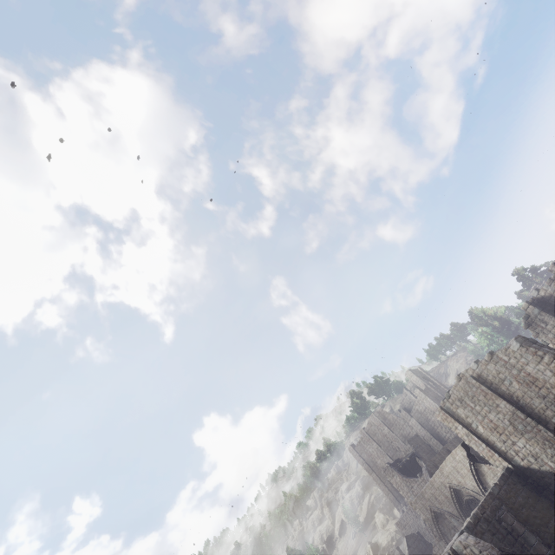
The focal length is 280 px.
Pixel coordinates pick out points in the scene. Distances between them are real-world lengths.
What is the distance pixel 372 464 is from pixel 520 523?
40.0 m

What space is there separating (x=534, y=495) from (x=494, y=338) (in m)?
41.3

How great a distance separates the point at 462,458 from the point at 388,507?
58.6 metres

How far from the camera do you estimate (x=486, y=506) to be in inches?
795

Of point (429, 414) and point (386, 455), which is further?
point (386, 455)

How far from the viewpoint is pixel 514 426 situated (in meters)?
22.3

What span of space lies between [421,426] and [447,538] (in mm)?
21885

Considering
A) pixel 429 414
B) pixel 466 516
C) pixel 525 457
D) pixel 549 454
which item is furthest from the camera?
pixel 429 414

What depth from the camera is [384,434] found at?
53094 mm

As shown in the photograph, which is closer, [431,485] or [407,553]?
[431,485]

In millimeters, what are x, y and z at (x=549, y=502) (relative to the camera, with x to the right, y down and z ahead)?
(20482, 16954, 20906)

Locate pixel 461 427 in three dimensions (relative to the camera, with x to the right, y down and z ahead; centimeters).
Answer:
(1693, 1383, 2550)

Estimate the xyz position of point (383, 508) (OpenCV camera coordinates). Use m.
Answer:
(26.25, 57.10, 68.56)

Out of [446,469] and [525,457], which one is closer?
[525,457]

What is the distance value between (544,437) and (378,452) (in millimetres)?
39257

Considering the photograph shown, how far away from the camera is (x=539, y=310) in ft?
85.2

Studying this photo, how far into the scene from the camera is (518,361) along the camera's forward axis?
21.2 metres

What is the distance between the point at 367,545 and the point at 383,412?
49518 mm

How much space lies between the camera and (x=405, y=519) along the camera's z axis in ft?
149

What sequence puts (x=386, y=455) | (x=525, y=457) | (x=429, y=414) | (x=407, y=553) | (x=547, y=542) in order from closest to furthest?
1. (x=547, y=542)
2. (x=525, y=457)
3. (x=407, y=553)
4. (x=429, y=414)
5. (x=386, y=455)

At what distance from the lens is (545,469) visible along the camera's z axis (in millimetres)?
21156

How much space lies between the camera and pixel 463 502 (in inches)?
1053

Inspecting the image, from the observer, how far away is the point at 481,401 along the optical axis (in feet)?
78.6
